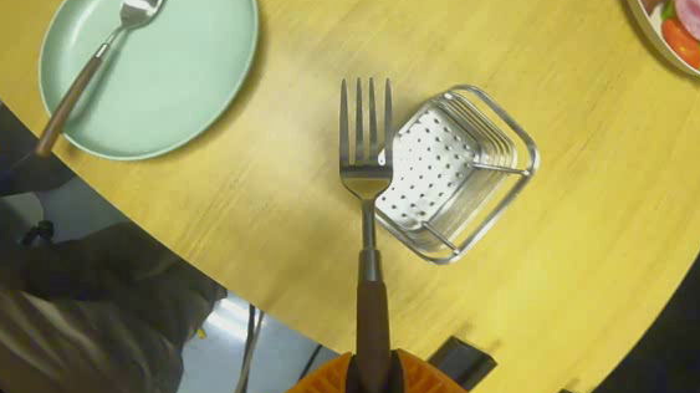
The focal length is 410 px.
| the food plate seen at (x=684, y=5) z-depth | 29 centimeters |
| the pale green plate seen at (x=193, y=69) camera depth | 30 centimeters |
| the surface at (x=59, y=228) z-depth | 104 centimeters |
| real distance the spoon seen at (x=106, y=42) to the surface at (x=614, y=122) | 47 centimeters |
